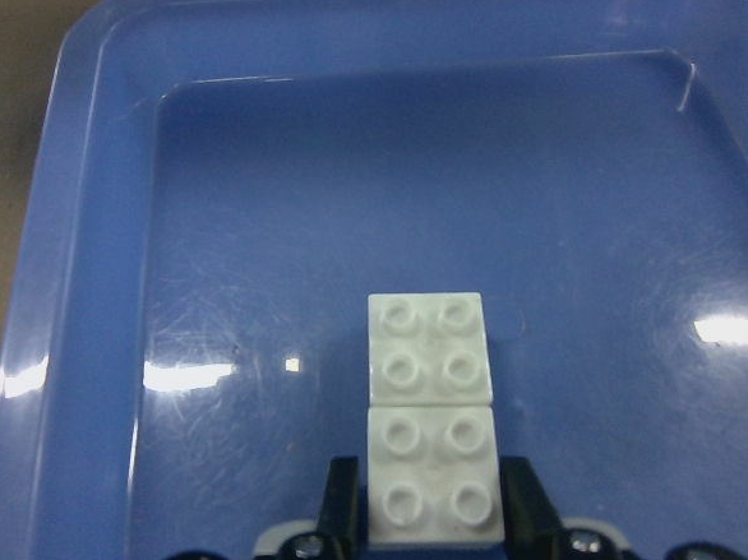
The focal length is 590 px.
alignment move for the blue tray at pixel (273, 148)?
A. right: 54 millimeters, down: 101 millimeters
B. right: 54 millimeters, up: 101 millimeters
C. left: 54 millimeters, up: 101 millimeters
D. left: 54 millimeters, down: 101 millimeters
C
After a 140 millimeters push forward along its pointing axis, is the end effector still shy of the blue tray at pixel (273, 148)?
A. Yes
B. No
B
